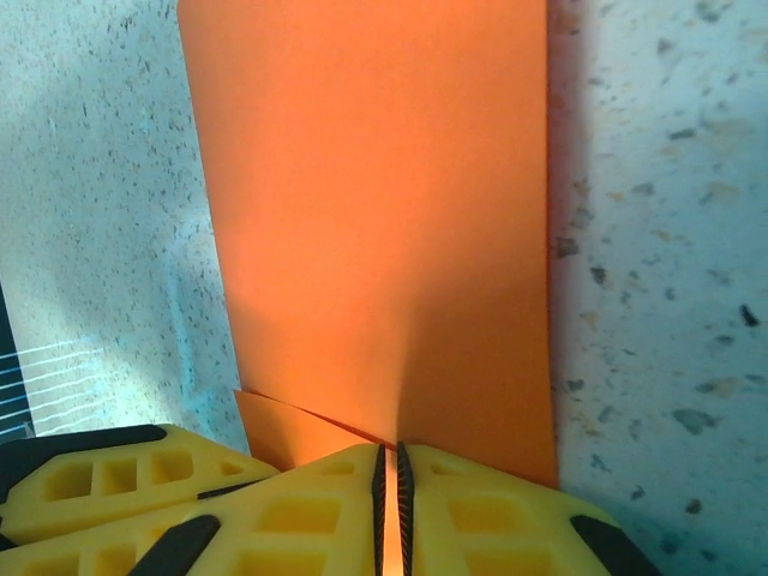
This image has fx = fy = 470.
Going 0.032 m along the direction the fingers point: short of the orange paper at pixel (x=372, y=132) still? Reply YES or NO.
NO

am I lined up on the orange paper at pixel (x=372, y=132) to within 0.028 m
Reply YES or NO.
NO

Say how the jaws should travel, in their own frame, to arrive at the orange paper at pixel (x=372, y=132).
left 0.004 m, up 0.061 m, forward 0.021 m

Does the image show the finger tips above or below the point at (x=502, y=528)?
above

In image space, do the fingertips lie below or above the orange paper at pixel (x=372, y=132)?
below

